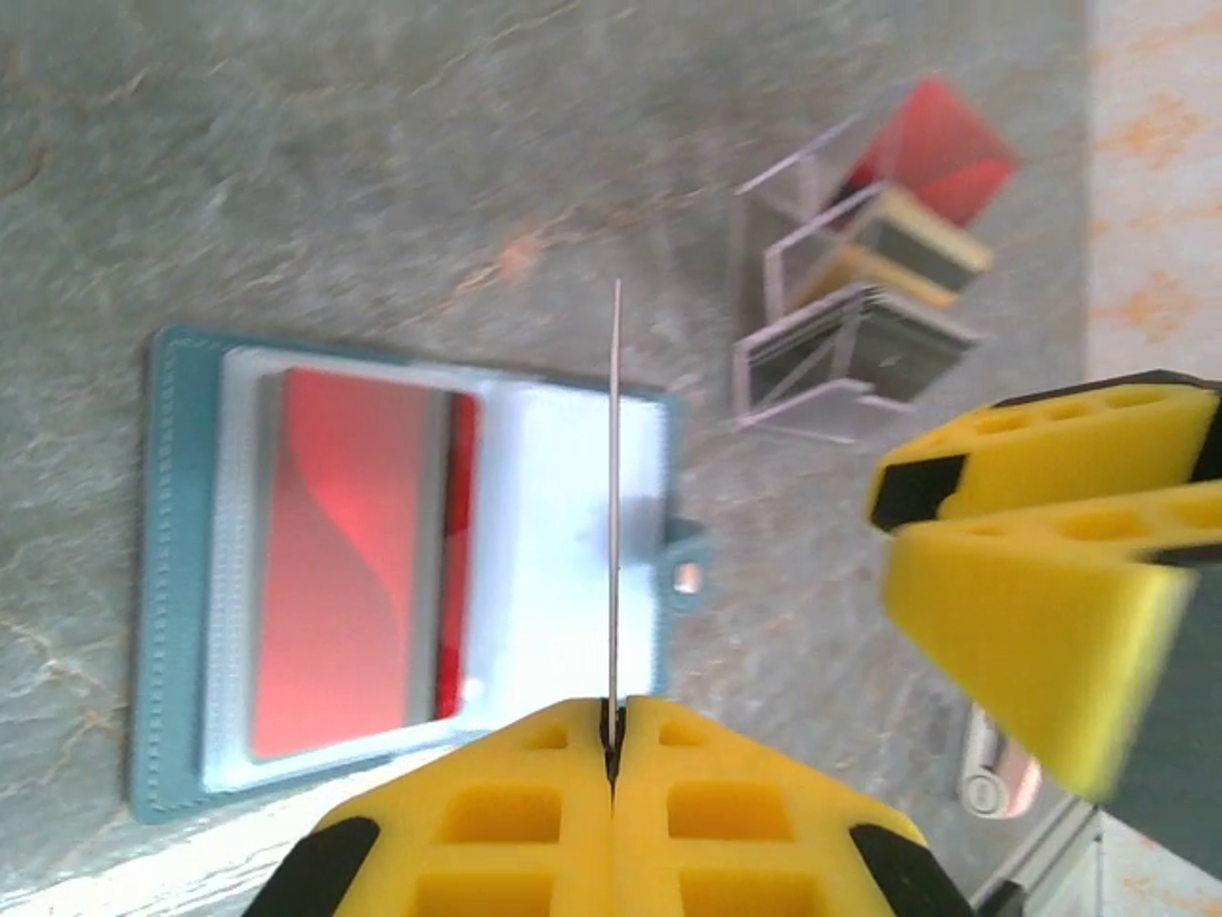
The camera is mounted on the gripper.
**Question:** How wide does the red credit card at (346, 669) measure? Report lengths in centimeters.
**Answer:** about 4.3 centimeters

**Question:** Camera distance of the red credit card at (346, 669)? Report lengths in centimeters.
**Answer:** about 17.7 centimeters

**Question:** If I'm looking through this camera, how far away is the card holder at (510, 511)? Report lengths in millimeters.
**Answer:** about 207 millimeters

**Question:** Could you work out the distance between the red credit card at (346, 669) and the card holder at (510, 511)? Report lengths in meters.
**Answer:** about 0.059 meters

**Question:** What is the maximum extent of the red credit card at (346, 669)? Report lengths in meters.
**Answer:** about 0.086 meters

